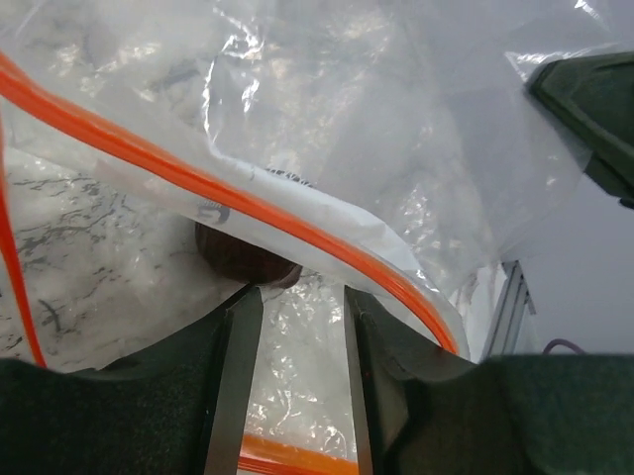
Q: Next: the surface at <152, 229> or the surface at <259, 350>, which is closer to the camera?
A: the surface at <152, 229>
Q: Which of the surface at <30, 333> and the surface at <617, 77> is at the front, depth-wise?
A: the surface at <30, 333>
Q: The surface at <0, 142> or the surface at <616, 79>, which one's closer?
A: the surface at <0, 142>
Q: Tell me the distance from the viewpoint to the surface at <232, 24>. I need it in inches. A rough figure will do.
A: 8 inches
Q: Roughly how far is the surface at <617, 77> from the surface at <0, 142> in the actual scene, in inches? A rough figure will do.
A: 8 inches
